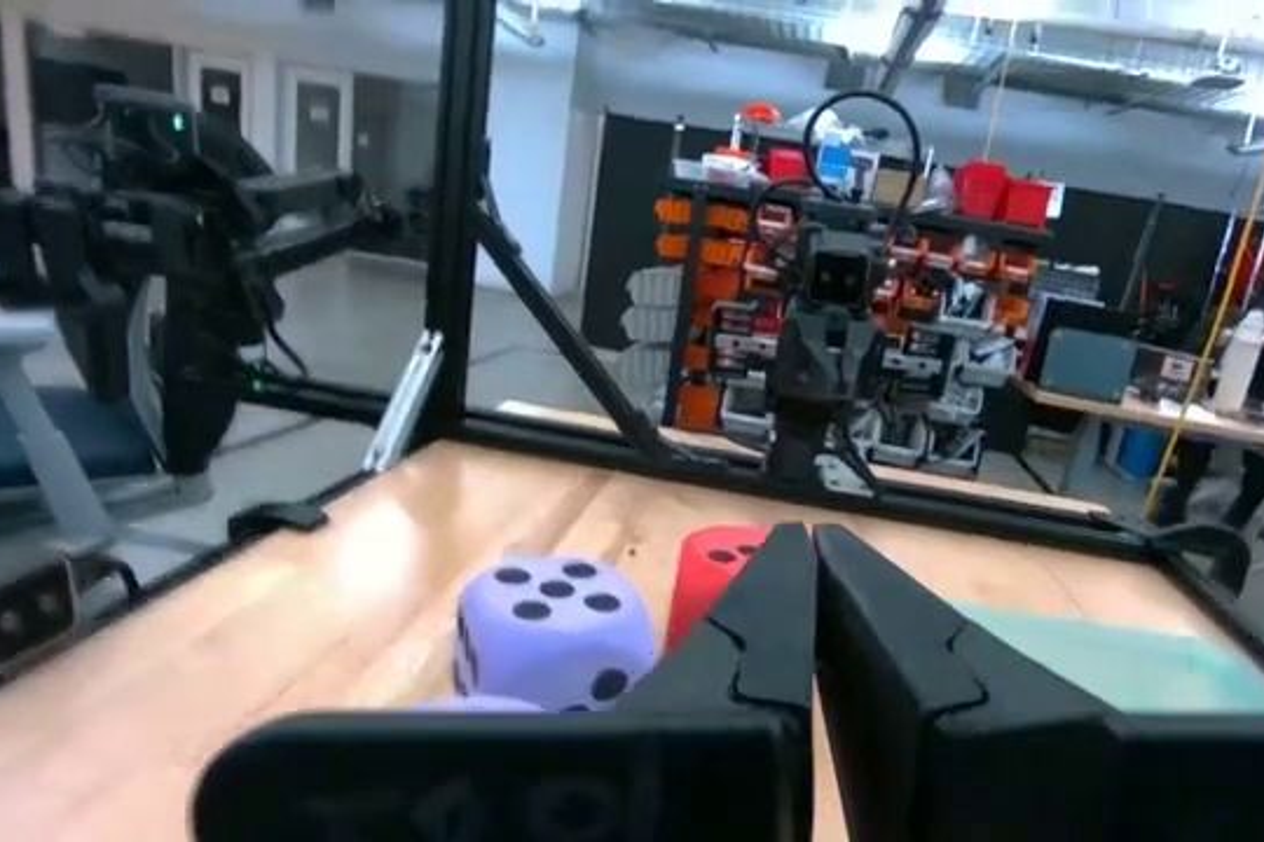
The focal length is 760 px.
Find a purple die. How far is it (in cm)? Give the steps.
Location: (553, 618)
Edges: (459, 633), (654, 633)
Size in pixels = 654 − 459 = 195 px
Actual size ≈ 8.6 cm
Depth = focal length × actual size ÷ size in pixels = 760 × 8.6 ÷ 195 = 33.5 cm
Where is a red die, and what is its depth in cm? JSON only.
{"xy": [719, 548], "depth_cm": 42.6}
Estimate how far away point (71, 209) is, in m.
0.62
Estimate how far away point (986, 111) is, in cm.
462.9
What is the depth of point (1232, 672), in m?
0.42
